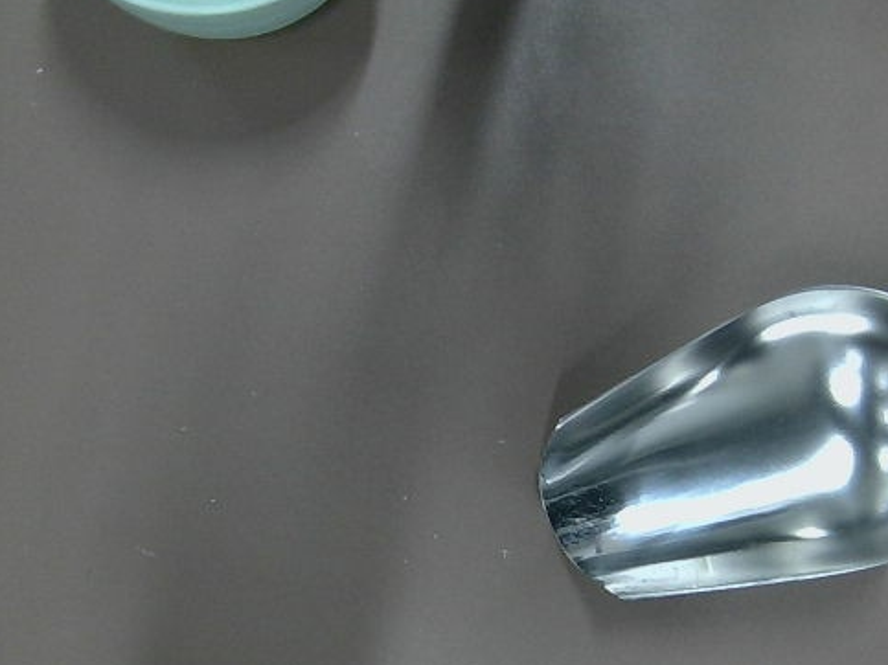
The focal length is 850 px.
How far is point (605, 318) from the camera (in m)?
0.33
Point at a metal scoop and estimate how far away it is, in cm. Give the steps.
Position in the image: (806, 443)
Opposite edges: (752, 311), (786, 579)
Apparent size = sqrt((786 - 752)^2 + (579 - 311)^2) = 270 px
Physical size: about 9.6 cm
Distance from the camera = focal length * physical size / apparent size = 850 * 9.6 / 270 = 30.2 cm
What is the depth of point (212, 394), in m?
0.33
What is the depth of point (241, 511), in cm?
32.9
